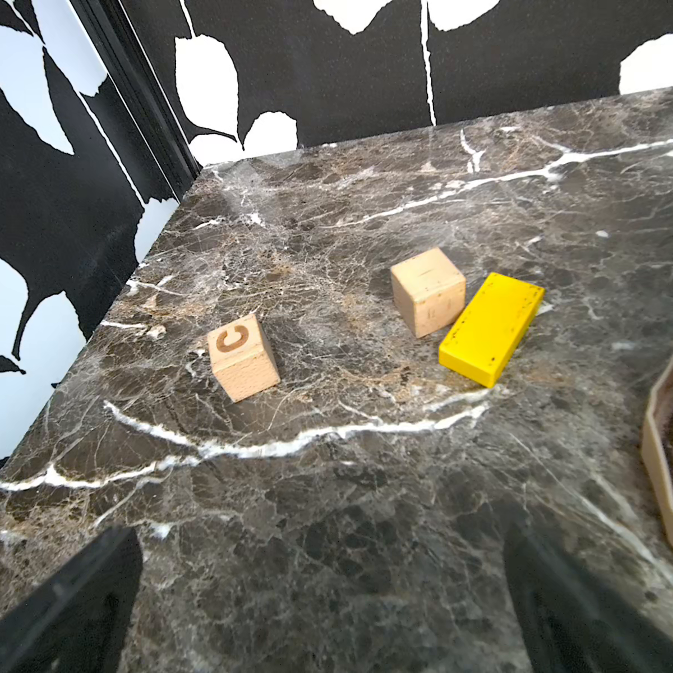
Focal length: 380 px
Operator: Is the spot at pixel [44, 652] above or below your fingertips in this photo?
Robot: below
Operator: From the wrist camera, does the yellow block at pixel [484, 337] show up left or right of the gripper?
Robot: right
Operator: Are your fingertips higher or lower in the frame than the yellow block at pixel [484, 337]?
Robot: lower
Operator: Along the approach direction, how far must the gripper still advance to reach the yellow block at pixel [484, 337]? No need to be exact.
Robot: 4 inches
